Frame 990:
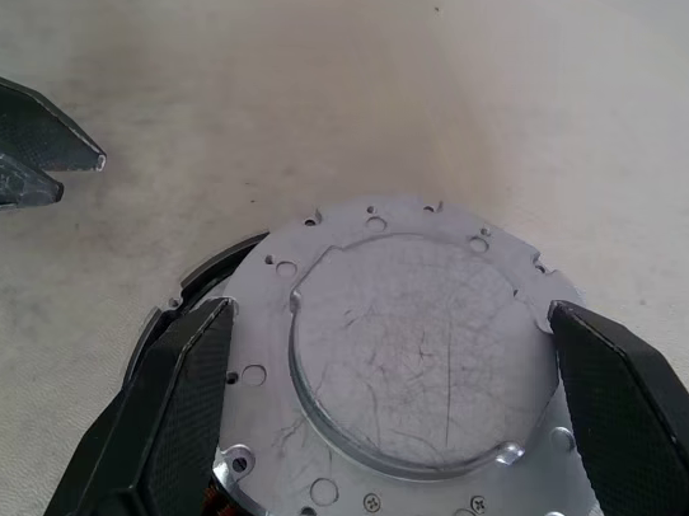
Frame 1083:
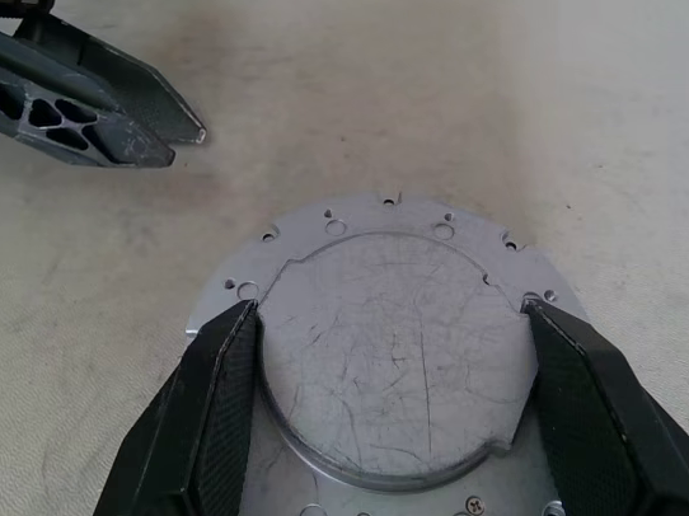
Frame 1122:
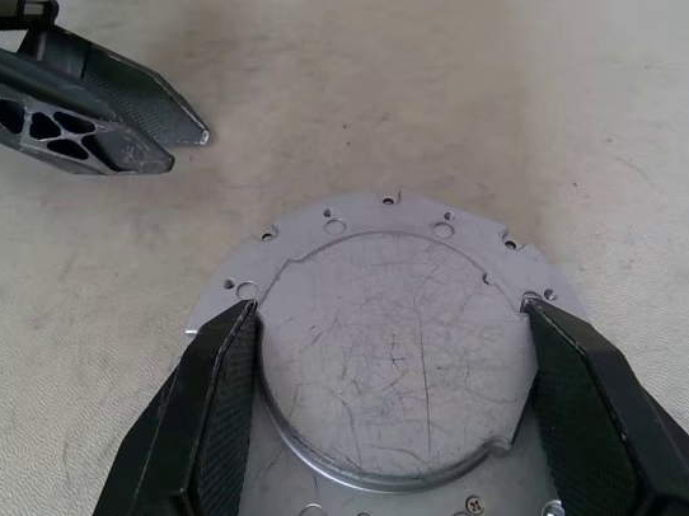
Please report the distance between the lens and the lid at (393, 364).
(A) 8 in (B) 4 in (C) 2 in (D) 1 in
(B) 4 in
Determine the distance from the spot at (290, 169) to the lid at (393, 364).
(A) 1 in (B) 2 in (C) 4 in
(C) 4 in
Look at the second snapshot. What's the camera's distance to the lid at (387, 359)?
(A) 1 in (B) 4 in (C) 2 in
(B) 4 in
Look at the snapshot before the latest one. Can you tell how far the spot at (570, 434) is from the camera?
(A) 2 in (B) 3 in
(B) 3 in
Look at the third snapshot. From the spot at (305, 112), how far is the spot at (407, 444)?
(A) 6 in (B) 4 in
(A) 6 in
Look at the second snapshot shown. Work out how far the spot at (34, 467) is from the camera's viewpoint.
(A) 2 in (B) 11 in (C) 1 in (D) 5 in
(D) 5 in
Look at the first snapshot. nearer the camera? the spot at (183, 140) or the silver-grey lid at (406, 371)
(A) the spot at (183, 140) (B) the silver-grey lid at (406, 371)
(B) the silver-grey lid at (406, 371)
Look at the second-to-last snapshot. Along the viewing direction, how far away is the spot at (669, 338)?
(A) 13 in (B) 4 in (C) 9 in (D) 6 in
(D) 6 in
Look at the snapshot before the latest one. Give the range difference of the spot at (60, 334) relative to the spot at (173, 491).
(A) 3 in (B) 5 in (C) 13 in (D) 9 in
(A) 3 in
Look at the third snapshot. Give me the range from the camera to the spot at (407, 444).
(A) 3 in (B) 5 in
(A) 3 in
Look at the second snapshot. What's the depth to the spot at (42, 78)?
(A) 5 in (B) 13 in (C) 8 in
(A) 5 in
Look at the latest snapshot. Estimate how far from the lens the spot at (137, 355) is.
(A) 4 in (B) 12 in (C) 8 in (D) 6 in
(D) 6 in
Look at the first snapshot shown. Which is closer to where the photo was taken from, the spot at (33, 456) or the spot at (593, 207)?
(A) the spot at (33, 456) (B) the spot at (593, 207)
(A) the spot at (33, 456)
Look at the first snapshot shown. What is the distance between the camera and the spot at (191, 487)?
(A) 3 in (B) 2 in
(A) 3 in
